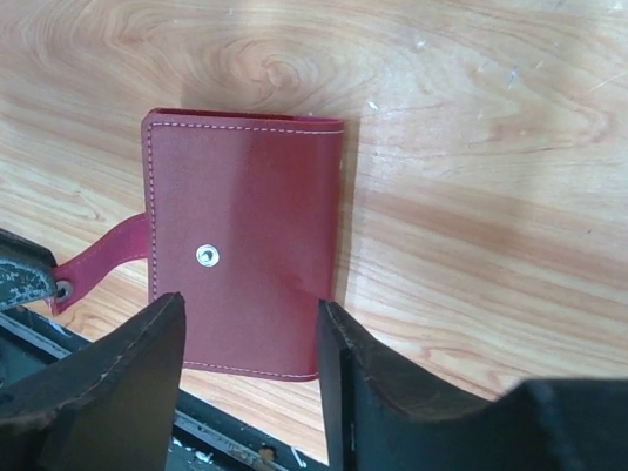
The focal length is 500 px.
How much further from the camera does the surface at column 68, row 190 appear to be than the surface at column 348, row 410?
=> 17.5 centimetres
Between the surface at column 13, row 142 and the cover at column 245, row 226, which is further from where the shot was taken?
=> the surface at column 13, row 142
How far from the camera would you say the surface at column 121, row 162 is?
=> 24.4 centimetres
